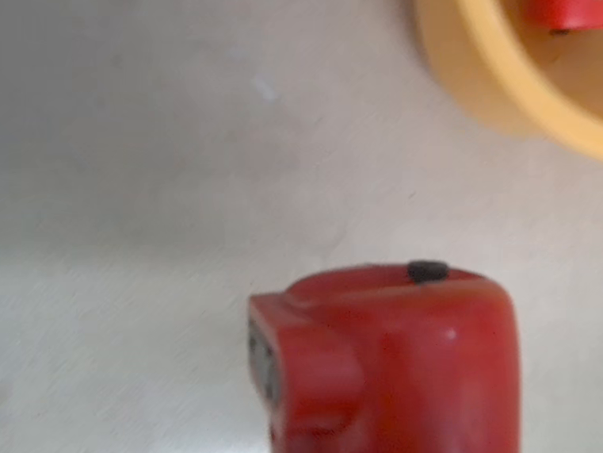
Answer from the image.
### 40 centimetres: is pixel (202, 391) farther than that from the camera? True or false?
False

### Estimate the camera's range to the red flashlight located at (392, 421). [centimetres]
6.1 centimetres

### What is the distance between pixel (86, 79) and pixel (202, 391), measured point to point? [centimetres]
9.6 centimetres

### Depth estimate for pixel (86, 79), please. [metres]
0.174 metres

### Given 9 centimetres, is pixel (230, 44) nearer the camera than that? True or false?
False

